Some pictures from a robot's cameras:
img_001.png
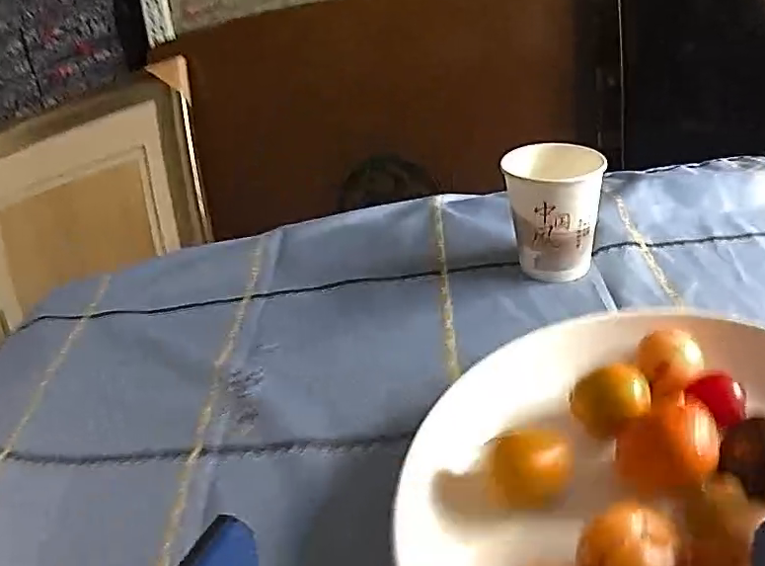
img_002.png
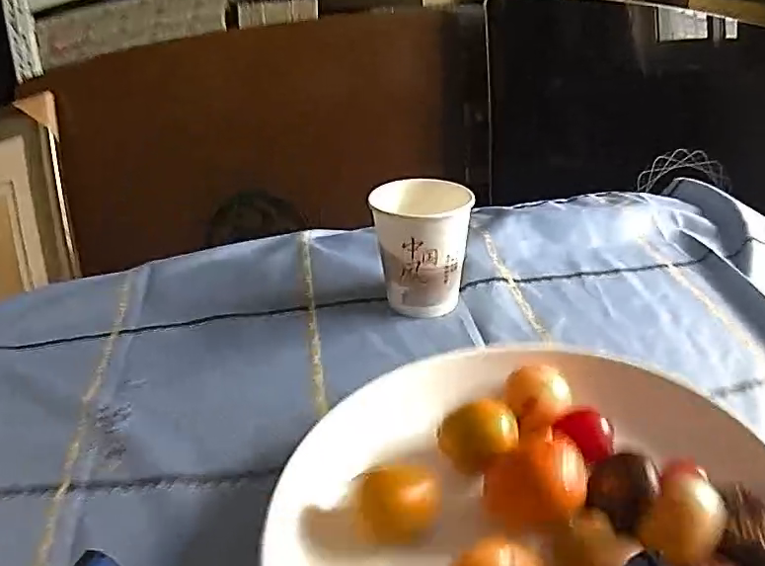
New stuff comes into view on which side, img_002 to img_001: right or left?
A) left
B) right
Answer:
A
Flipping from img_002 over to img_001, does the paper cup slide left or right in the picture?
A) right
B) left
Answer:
A
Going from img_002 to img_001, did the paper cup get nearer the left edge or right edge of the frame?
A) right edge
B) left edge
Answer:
A
